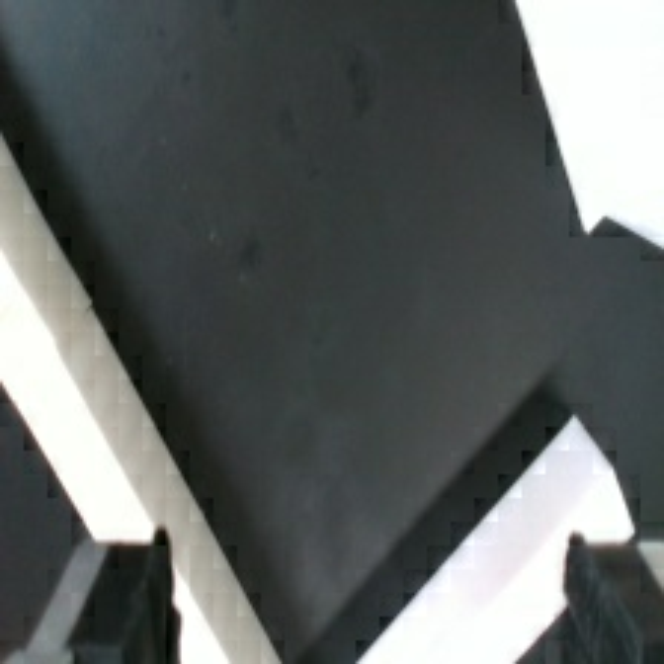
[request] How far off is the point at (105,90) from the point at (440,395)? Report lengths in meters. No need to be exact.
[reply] 0.16
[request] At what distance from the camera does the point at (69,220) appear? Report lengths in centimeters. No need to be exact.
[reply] 19
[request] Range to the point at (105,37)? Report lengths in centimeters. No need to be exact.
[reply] 18
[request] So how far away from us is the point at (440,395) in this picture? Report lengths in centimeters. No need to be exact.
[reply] 21
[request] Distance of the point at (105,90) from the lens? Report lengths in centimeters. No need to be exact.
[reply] 18
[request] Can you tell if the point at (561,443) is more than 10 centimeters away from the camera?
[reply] Yes.
